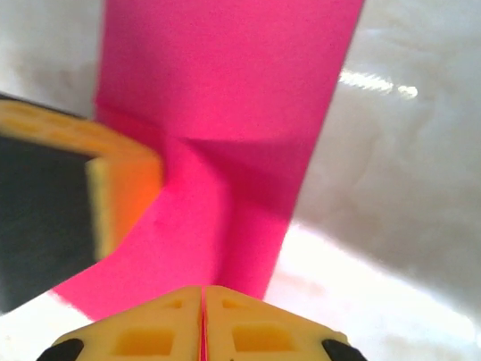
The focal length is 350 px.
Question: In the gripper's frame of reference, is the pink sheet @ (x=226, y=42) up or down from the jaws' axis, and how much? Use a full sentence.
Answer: The up/down move of the end effector in its own frame that lines it up with the pink sheet @ (x=226, y=42) is 2.4 inches up.

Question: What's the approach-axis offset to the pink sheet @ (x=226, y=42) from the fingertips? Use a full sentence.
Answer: The gripper's remaining advance to be level with the pink sheet @ (x=226, y=42) is 1.9 inches.

